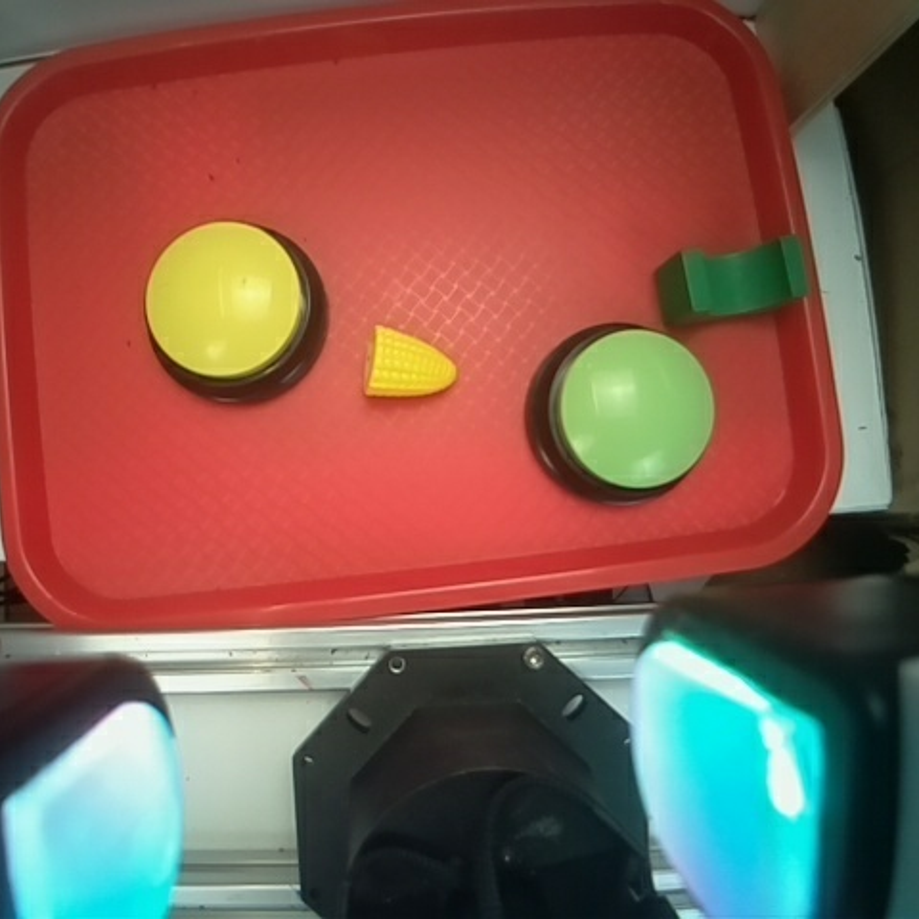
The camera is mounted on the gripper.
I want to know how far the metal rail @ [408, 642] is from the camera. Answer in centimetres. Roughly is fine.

28cm or so.

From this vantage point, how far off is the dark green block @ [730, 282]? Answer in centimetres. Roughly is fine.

I'd estimate 29cm.

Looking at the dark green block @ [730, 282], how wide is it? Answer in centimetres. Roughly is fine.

About 3cm.

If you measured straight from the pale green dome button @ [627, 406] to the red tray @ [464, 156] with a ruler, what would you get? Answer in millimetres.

~149mm

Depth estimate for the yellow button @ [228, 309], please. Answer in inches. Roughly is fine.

Estimated at 11in.

